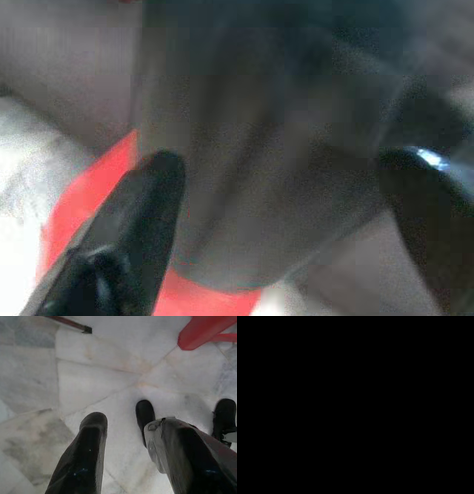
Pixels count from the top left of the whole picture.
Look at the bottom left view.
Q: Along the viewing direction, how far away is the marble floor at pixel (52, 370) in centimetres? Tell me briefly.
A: 64.2 centimeters.
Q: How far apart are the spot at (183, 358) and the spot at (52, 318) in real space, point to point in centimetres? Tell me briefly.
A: Roughly 47.9 centimeters.
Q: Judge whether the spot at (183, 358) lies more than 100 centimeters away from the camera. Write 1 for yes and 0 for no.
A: 0
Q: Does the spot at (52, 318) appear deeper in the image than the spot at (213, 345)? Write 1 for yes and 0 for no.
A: 0
